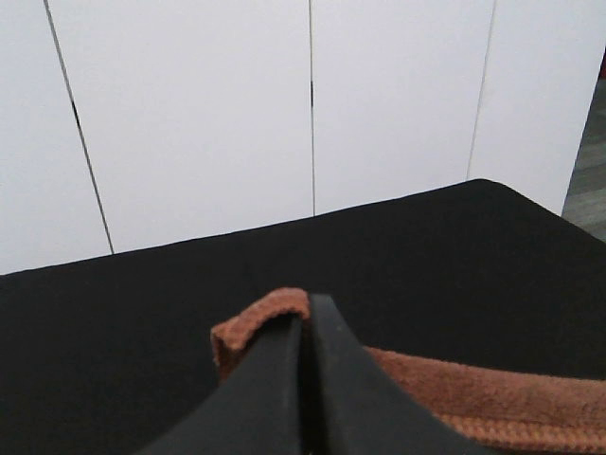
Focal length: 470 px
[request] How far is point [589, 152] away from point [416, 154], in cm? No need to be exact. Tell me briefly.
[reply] That's roughly 238 centimetres.
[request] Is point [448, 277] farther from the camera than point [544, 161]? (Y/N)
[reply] N.
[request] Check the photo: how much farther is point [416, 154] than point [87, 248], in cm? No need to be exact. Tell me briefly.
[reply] 18 centimetres.
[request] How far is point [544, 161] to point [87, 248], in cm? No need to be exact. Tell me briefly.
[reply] About 110 centimetres, straight-line.
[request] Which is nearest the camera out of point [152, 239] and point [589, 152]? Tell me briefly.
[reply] It's point [152, 239].
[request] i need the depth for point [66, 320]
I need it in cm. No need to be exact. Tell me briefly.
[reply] Around 71 centimetres.
